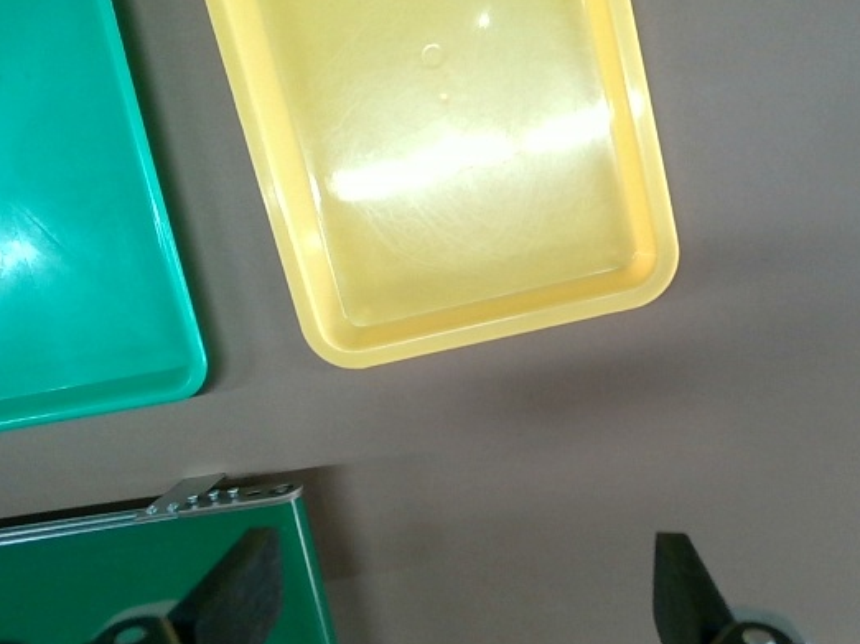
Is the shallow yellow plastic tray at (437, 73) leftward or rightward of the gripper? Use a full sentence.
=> For alignment with the shallow yellow plastic tray at (437, 73), the direction of travel is left.
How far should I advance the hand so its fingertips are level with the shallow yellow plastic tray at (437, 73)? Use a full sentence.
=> Ignoring sideways offset, the shallow yellow plastic tray at (437, 73) is ahead of the fingertips along the gripper's pointing direction by 11.7 inches.
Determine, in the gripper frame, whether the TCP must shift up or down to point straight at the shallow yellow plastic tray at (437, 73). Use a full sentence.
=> In the tool frame, the vertical direction toward the shallow yellow plastic tray at (437, 73) is up.
